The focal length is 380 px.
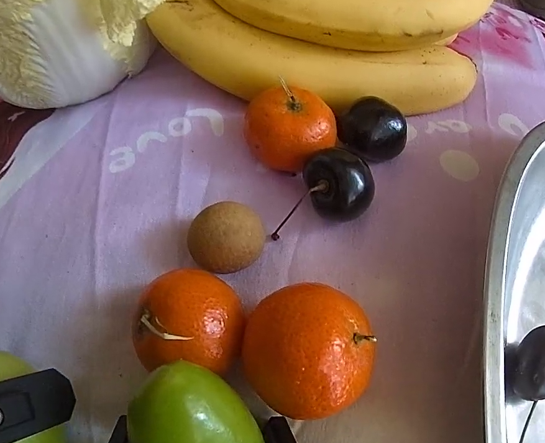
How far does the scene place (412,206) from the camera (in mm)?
148

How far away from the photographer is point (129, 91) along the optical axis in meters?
0.187

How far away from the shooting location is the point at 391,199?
15.0cm

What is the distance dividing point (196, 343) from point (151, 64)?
166mm

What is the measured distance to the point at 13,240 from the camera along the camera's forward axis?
0.481 feet

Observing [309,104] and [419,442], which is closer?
[419,442]

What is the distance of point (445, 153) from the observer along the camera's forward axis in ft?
0.533

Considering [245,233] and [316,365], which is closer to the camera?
[316,365]

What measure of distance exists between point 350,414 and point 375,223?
0.071m

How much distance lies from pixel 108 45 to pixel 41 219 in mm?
89

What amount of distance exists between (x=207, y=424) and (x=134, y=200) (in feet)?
0.332

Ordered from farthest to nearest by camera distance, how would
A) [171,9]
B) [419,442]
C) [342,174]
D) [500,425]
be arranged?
[171,9], [342,174], [419,442], [500,425]

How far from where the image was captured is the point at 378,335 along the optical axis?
0.403 feet

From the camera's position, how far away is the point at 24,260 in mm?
141

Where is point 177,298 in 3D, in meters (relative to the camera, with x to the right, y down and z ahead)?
(-0.027, 0.022, 0.106)

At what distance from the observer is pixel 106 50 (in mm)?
157

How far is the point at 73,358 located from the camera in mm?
120

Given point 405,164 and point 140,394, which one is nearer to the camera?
point 140,394

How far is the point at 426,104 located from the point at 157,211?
0.137 metres

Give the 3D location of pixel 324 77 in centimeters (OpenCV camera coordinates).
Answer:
(2.5, -6.4, 16.1)

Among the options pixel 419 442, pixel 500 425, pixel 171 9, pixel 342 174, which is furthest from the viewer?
pixel 171 9

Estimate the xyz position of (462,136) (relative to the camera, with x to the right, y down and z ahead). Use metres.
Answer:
(0.093, -0.046, 0.169)

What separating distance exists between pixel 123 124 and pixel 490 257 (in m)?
0.163
